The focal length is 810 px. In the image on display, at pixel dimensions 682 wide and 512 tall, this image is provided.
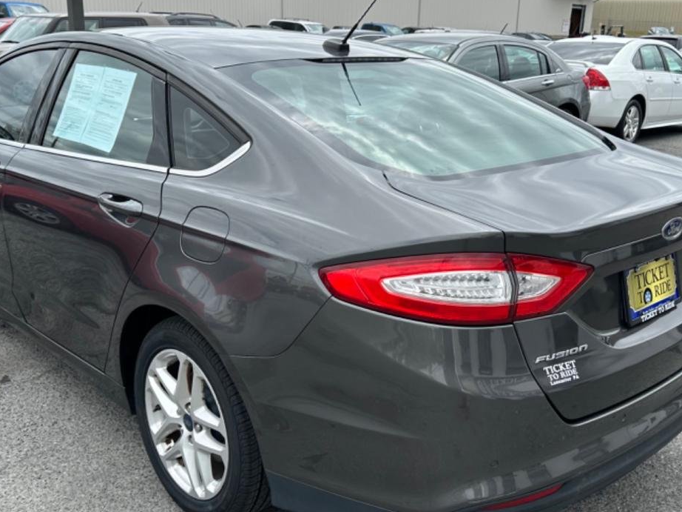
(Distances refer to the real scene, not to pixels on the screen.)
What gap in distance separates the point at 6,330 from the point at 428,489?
3.07 m

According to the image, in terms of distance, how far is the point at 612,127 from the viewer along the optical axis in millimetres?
10996

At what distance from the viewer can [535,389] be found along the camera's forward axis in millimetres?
2043

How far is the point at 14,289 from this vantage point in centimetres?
350

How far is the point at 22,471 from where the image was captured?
9.95 feet

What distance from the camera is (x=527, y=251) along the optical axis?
6.62ft

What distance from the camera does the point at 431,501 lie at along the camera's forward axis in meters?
2.06

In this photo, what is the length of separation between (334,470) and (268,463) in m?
0.25

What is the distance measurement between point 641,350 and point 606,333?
6.8 inches

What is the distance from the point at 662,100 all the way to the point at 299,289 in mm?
10963

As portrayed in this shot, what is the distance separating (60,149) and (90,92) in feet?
0.83

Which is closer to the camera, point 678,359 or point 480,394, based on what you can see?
point 480,394

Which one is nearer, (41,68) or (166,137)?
(166,137)

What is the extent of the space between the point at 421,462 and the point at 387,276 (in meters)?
0.48

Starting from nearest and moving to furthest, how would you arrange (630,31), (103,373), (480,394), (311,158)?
(480,394)
(311,158)
(103,373)
(630,31)

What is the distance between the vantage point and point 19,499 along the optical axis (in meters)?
2.85

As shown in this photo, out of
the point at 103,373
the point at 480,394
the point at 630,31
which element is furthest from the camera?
the point at 630,31

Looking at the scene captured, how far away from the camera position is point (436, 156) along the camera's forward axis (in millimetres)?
2576

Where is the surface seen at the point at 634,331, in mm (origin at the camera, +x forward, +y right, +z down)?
(2320, 841, 217)

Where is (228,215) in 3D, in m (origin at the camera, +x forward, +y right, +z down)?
(2.38, -0.33, -0.12)

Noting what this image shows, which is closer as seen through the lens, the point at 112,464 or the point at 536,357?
the point at 536,357

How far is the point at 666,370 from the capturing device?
2.42 meters

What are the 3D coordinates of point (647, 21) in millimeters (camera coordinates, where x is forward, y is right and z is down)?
(77952, 29136, -22249)
